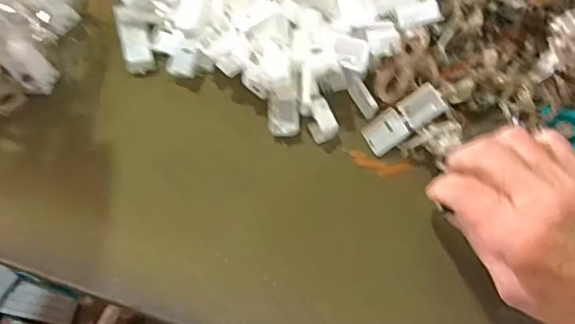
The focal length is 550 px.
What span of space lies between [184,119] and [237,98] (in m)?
0.039

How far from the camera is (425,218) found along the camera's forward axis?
353mm

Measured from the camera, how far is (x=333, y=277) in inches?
13.67

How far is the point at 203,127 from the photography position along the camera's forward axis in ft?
1.230

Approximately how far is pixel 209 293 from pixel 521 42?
0.271 metres

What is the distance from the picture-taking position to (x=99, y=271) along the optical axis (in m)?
0.338

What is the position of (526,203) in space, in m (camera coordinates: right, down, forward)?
(0.117, 0.020, 0.268)

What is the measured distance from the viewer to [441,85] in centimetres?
36.0

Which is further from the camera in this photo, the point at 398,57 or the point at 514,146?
the point at 398,57

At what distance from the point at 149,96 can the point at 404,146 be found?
178 mm

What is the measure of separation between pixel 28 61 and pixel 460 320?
0.312 m

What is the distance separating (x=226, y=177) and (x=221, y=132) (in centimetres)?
3.2

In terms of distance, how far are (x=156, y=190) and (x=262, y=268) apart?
0.288 feet

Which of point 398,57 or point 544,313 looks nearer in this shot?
point 544,313

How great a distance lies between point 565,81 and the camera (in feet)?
1.209

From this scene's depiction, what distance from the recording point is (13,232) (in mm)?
344

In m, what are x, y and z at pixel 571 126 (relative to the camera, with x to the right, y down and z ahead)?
(0.188, -0.024, 0.362)

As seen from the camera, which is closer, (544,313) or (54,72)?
(544,313)

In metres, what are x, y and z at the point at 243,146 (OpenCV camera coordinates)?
(-0.030, -0.010, 0.369)

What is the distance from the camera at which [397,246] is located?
1.156ft

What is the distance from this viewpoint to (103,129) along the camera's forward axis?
0.371 meters
